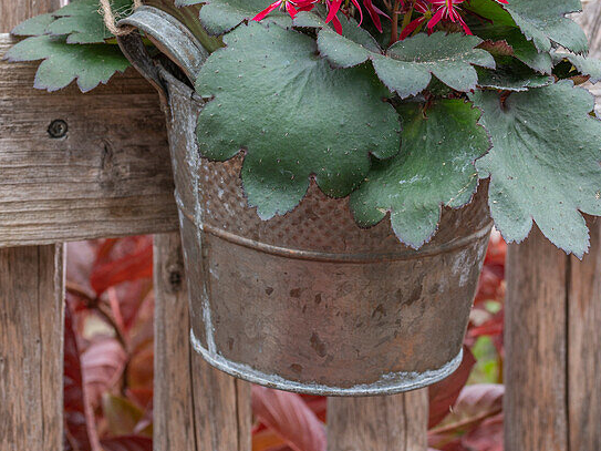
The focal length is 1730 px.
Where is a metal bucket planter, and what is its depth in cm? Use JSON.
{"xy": [311, 268], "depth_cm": 90.1}
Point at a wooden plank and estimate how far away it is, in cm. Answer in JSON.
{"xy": [0, 3], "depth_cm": 102.8}
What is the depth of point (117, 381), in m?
1.267
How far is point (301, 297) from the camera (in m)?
0.907
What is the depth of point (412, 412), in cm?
110.7
